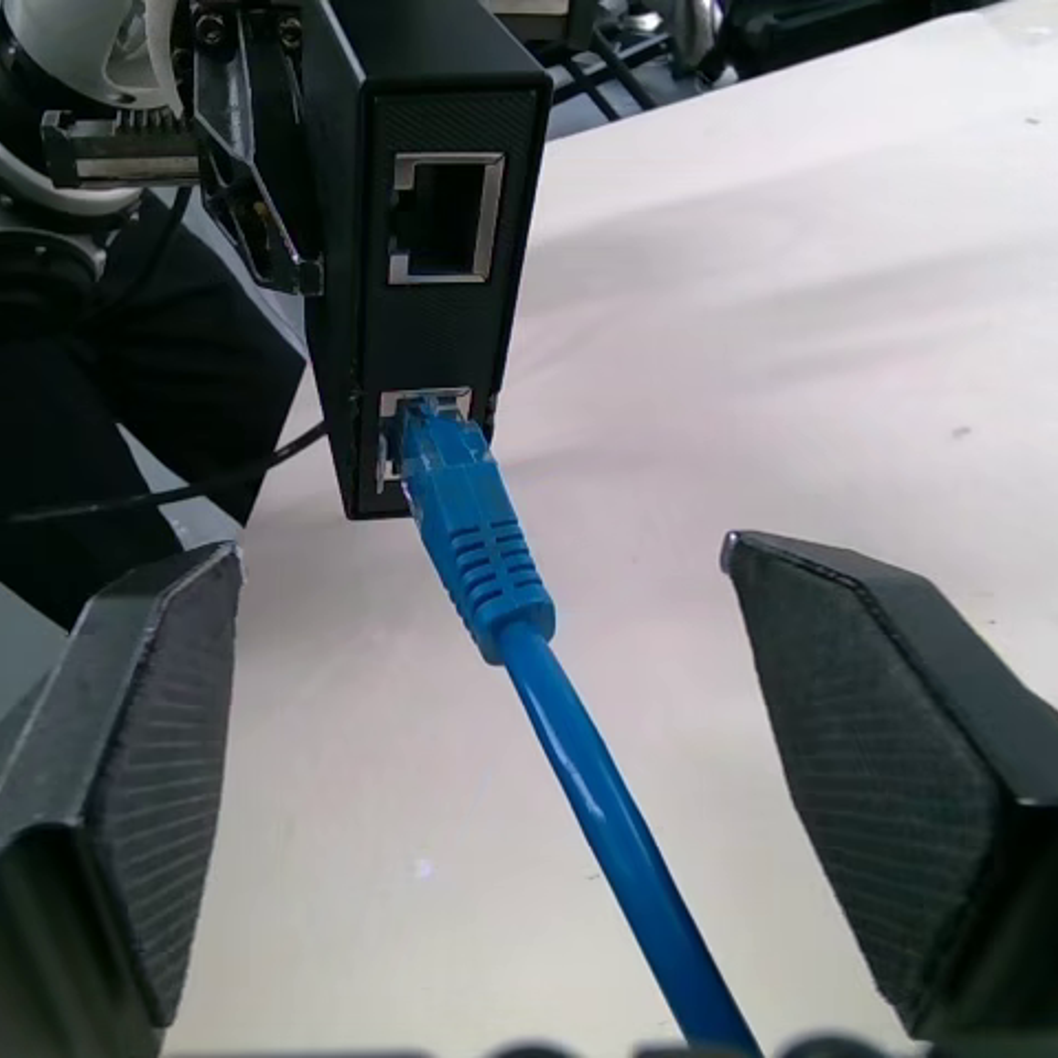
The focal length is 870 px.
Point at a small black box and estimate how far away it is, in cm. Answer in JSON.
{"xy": [424, 98], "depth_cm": 9.8}
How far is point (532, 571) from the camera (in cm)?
10.9
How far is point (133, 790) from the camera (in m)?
0.06
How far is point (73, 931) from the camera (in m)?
0.06
